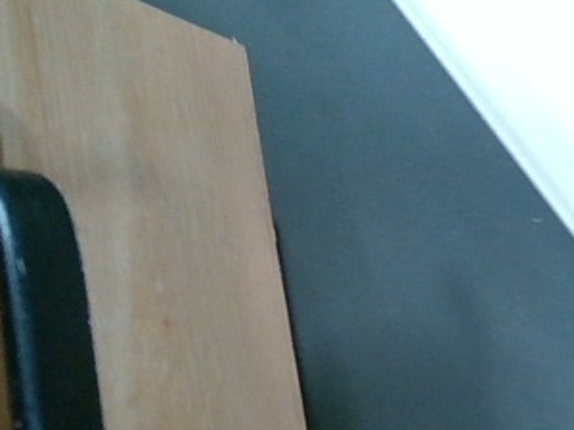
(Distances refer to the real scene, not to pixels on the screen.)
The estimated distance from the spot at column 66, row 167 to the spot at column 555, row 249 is 22.7 centimetres.
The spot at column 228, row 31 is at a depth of 46.6 centimetres.
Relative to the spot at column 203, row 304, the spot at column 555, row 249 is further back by 11.9 centimetres.
